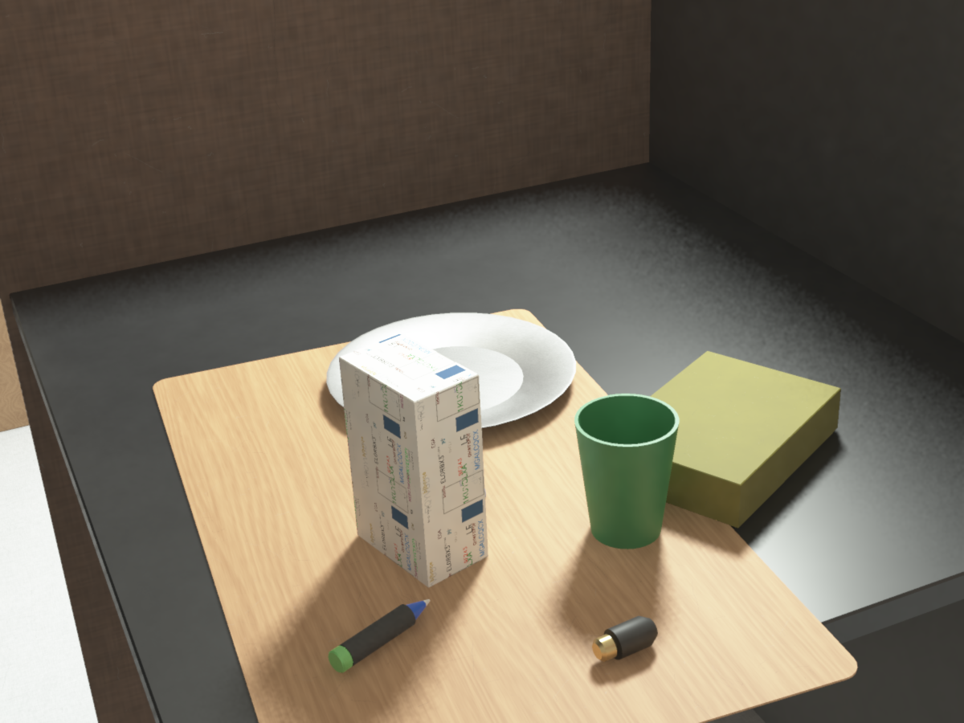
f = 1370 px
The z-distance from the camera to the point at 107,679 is 75.1 in.
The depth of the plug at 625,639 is 38.8 in.
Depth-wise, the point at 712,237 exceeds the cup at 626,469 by 24.0 in.
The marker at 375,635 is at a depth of 39.7 in.
